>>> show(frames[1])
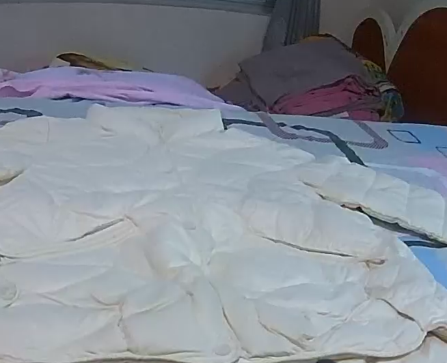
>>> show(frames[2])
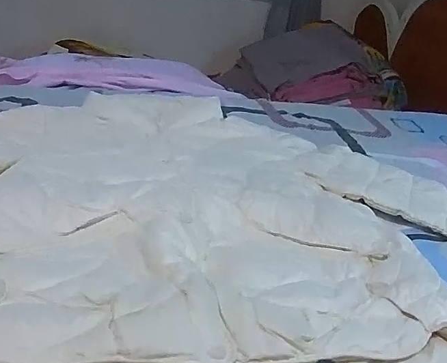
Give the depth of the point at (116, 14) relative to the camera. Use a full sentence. From the viewpoint of this photo, the point at (116, 14) is 2077mm away.
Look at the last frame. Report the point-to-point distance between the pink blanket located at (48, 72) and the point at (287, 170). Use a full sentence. The segment joining the pink blanket located at (48, 72) and the point at (287, 170) has a length of 657mm.
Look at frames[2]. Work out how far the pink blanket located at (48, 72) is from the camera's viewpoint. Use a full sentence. The pink blanket located at (48, 72) lies at roughly 1069mm from the camera.
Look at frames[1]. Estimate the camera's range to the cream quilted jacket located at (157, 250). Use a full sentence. The scene depth at the cream quilted jacket located at (157, 250) is 456mm.
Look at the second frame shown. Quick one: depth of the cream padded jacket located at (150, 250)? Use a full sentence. The estimated depth of the cream padded jacket located at (150, 250) from the camera is 435mm.
